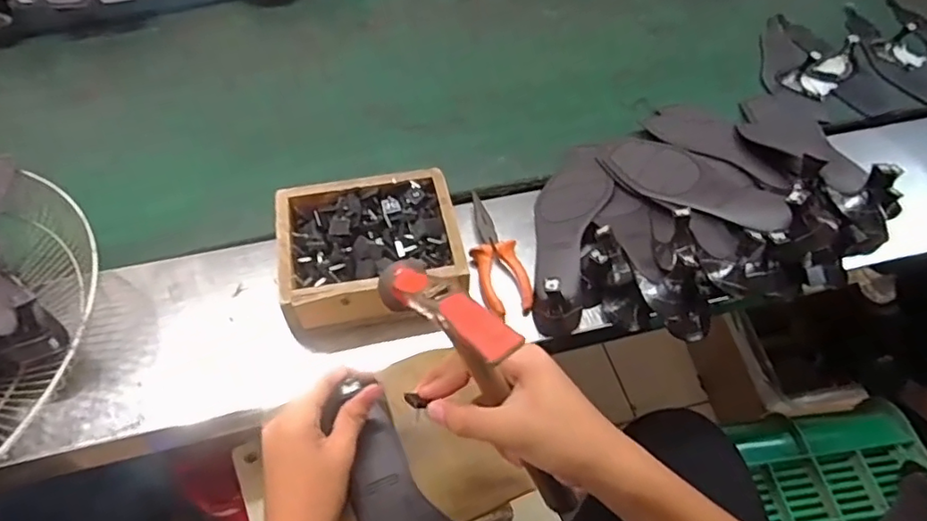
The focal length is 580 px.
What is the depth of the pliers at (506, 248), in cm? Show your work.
Edge pixels: (472, 192), (505, 312)
Real size across the view ~ 13.6 cm
Apparent size = sqrt((505 - 472)**2 + (312 - 192)**2) = 124 px
Distance = focal length * real size / apparent size = 580 * 13.6 / 124 = 63.6 cm
